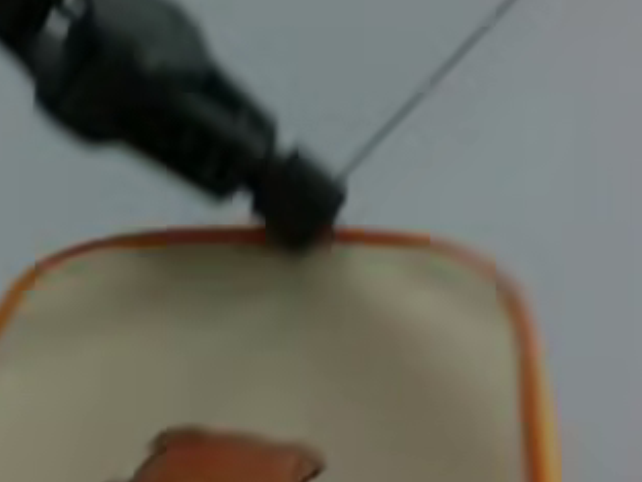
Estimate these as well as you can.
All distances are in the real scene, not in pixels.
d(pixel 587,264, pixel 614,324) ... 0.034 m
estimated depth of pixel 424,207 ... 0.675 m
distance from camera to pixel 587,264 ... 0.643 m
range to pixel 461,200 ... 0.672 m
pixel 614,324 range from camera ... 0.628 m
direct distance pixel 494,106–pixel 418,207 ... 0.070 m
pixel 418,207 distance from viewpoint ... 0.676 m
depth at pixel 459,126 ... 0.690 m
